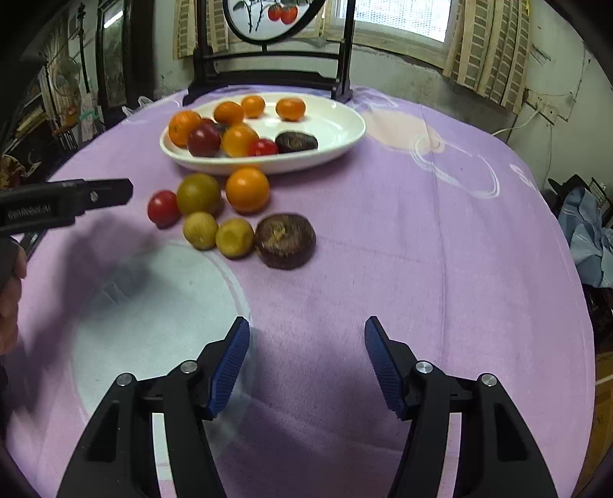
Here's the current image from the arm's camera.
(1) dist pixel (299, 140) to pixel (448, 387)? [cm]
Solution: 22.2 centimetres
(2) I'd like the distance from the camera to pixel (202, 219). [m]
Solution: 0.151 metres
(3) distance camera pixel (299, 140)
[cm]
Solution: 20.7 centimetres
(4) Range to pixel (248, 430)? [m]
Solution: 0.097 metres
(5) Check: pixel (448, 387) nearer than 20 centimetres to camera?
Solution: Yes
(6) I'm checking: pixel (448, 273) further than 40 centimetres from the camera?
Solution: No
